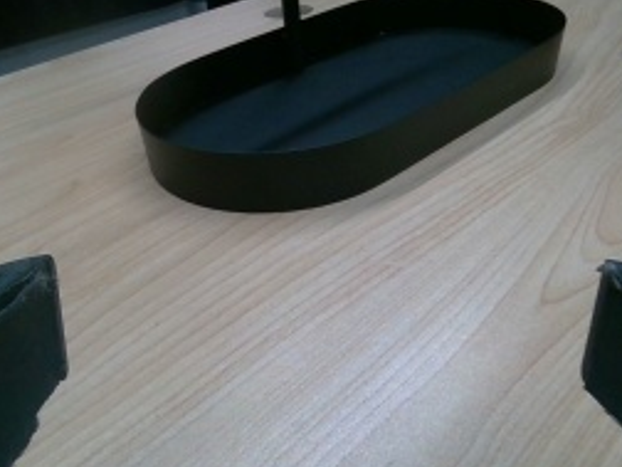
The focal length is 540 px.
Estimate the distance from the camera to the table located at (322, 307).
It's roughly 196 mm from the lens.

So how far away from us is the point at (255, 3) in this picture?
That's 577 mm.

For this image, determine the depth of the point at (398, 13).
Approximately 436 mm.

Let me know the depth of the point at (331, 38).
Roughly 410 mm.

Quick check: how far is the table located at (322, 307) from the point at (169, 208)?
That's roughly 104 mm.

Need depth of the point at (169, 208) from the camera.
Approximately 258 mm.

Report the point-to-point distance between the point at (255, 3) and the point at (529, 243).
Looks like 462 mm.

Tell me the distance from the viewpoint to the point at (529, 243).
Close to 219 mm.

